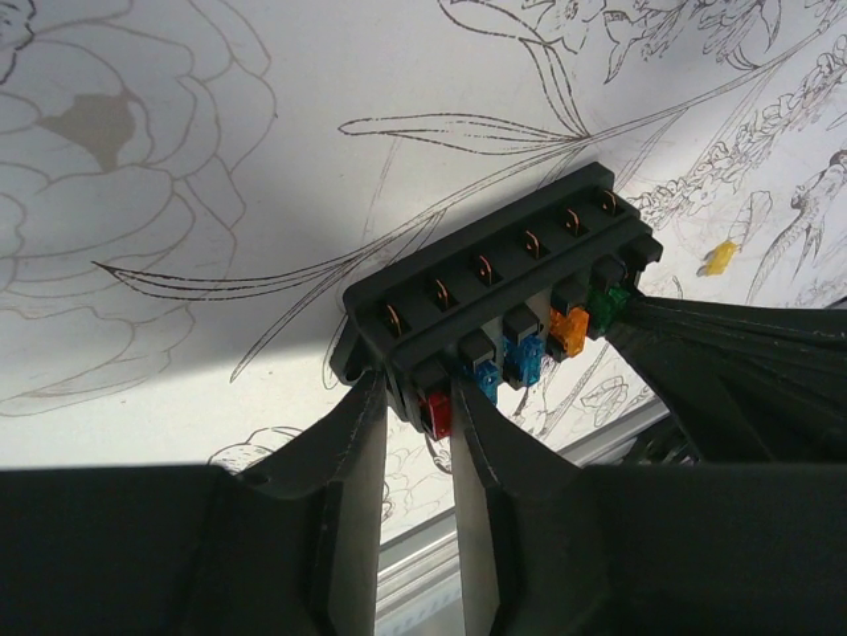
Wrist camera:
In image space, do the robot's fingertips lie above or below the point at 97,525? above
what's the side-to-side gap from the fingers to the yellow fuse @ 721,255 0.163m to the right
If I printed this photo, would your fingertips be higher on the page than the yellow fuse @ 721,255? no
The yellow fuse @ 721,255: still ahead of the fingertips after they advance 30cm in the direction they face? no
